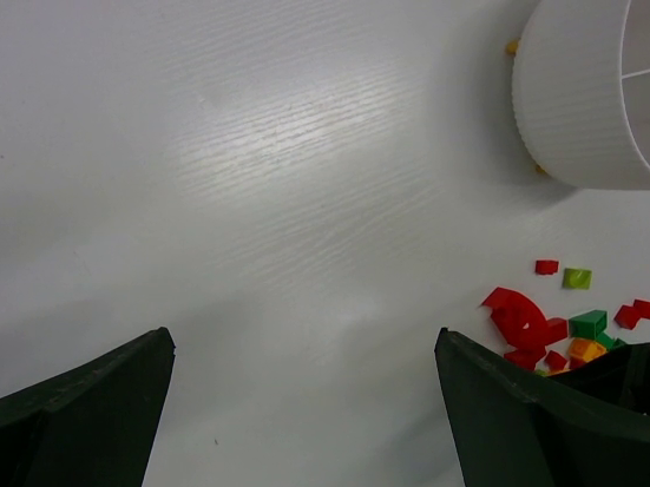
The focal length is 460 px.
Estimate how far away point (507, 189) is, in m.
0.339
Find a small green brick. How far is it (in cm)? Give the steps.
Position in the image: (590, 324)
Edges: (570, 325), (606, 325)
Size in pixels = 606 - 570 = 36 px
True size ≈ 3.1 cm
Distance = focal length × true size / size in pixels = 460 × 3.1 / 36 = 39.6 cm
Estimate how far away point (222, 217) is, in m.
0.265
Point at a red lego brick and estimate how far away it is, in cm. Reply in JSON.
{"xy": [644, 307], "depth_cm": 41.1}
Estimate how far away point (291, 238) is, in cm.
28.3
